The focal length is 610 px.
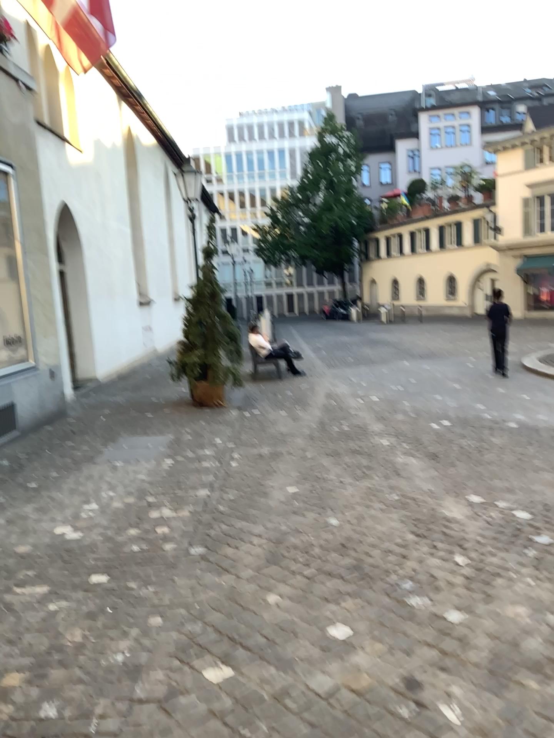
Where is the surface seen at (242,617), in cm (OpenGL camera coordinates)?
(-17, -127, -304)

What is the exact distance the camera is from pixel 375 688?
2.36m

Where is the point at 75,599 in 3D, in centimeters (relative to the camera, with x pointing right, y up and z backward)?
(-109, -130, -335)

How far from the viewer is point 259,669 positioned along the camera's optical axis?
256cm

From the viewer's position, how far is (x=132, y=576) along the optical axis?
11.9ft

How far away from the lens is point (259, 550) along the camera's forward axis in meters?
3.93

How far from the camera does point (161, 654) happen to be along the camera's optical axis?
272 cm

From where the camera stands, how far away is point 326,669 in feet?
8.29

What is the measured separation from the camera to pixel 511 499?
450 cm

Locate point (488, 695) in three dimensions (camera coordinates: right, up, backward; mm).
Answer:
(783, -1235, -2270)

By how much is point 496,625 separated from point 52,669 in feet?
6.44

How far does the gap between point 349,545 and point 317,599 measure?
0.77 m

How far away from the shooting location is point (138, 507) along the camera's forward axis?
4980 mm

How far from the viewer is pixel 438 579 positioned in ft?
10.8

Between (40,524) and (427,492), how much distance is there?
2994mm
